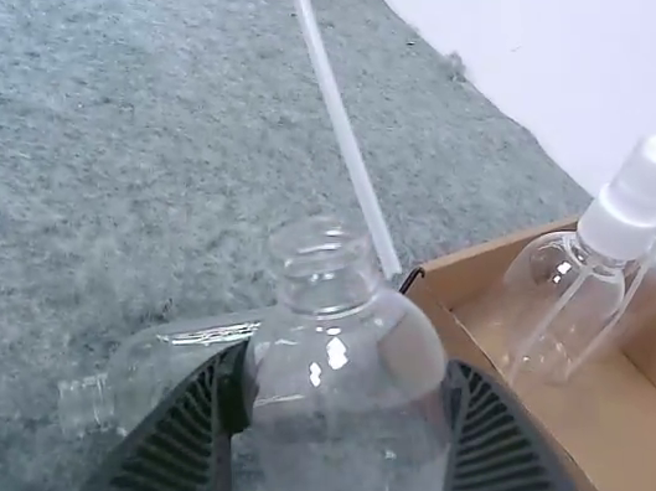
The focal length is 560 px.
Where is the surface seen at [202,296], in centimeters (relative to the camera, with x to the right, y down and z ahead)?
(-5.7, 2.3, 25.7)

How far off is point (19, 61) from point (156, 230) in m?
0.147

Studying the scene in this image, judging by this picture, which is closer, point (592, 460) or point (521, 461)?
point (521, 461)

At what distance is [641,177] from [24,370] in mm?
223

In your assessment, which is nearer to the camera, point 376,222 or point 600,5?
point 376,222

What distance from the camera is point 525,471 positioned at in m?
0.085

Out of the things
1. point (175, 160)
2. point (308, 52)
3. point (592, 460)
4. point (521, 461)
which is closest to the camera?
point (521, 461)

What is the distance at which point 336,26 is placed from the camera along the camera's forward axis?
53.3cm

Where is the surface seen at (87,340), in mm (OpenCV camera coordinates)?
(-95, 37, 226)

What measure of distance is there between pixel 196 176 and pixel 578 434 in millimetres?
242

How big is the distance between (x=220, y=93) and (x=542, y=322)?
0.259m

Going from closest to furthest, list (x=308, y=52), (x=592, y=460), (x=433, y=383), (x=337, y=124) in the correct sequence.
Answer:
1. (x=433, y=383)
2. (x=592, y=460)
3. (x=337, y=124)
4. (x=308, y=52)

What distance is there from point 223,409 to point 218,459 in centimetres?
1.4

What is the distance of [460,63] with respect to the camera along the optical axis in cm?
55.4

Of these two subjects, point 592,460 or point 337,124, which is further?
point 337,124

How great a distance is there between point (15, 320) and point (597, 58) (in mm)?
458

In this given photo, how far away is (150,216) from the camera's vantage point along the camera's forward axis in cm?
28.1

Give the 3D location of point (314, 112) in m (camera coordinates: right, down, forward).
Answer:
(-0.010, -0.097, 0.408)

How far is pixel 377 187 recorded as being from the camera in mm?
368

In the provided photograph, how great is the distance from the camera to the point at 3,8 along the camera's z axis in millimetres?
364

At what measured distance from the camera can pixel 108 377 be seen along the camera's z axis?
0.711ft

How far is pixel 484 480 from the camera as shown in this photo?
8.6cm

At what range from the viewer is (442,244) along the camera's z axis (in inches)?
13.80
